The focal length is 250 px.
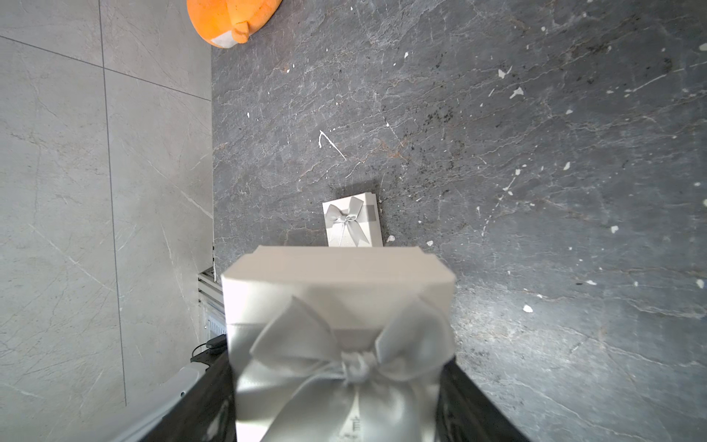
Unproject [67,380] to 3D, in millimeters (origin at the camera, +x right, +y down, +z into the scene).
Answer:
(-570, 310, 514)

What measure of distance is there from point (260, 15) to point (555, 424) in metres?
0.643

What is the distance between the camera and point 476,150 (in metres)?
0.270

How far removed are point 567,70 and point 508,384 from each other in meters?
0.298

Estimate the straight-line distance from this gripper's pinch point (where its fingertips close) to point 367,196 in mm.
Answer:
247

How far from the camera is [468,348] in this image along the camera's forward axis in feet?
0.959

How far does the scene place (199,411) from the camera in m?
0.067

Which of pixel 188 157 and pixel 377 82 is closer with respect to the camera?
pixel 377 82

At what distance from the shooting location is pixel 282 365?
0.265 feet

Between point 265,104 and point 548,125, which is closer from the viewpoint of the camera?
point 548,125

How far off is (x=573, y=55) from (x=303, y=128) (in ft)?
1.104

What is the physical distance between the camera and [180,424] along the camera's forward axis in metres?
0.062

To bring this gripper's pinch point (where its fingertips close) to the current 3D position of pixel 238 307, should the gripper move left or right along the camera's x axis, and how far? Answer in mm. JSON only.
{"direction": "left", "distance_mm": 34}

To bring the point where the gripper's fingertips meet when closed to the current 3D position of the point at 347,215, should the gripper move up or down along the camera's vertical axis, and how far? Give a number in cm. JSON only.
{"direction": "up", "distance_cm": 5.8}

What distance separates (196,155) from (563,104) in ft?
2.369

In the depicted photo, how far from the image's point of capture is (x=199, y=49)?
62.1 cm

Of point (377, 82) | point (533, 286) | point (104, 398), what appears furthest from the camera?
point (104, 398)

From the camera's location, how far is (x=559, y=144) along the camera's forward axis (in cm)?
23.0

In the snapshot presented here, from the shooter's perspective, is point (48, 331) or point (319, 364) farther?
point (48, 331)

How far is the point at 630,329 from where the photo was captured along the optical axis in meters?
0.213

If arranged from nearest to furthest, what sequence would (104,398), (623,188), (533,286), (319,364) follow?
(319,364) → (623,188) → (533,286) → (104,398)

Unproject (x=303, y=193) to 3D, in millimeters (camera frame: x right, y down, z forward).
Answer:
(-66, -45, 431)

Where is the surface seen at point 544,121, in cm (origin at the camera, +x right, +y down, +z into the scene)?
(19.4, -8.9, 23.5)

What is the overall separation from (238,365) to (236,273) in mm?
30

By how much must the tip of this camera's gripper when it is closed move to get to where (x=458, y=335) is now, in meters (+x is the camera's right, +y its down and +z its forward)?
(0.141, 0.078, 0.203)

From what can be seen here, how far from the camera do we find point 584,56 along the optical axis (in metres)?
0.216

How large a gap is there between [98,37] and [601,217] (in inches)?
32.63
